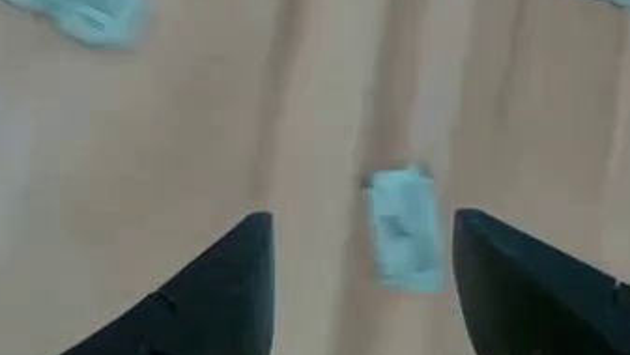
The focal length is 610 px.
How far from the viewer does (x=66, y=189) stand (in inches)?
9.33

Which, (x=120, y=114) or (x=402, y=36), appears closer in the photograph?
(x=120, y=114)

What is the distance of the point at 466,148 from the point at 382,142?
44 mm

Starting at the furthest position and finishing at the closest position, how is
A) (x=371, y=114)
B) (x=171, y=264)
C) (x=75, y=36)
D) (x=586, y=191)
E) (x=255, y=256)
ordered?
(x=586, y=191) > (x=371, y=114) > (x=171, y=264) > (x=75, y=36) > (x=255, y=256)

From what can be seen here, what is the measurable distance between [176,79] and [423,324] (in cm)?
15.8

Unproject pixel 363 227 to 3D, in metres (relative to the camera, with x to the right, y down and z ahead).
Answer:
(0.022, 0.022, 0.276)

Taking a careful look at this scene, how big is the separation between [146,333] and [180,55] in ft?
0.65

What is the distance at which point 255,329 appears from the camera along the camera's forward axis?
0.09 meters

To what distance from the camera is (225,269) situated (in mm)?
82

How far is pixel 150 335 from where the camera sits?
65 millimetres

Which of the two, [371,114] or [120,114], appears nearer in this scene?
[120,114]

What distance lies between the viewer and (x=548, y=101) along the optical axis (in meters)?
0.30

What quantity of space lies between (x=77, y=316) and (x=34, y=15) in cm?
11.9

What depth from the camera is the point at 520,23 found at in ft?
0.97

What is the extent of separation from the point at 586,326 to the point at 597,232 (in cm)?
27.5

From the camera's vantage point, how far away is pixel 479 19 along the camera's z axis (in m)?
0.29

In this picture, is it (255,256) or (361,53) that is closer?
(255,256)

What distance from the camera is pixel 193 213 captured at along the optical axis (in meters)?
0.25

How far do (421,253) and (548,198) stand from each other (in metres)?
0.07

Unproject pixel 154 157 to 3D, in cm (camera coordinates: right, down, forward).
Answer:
(-6.6, -0.8, 24.6)

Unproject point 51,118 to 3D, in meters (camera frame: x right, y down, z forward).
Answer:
(-0.103, -0.023, 0.233)

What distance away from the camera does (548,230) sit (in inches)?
12.08

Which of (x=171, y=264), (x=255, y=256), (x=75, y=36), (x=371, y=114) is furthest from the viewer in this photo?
(x=371, y=114)
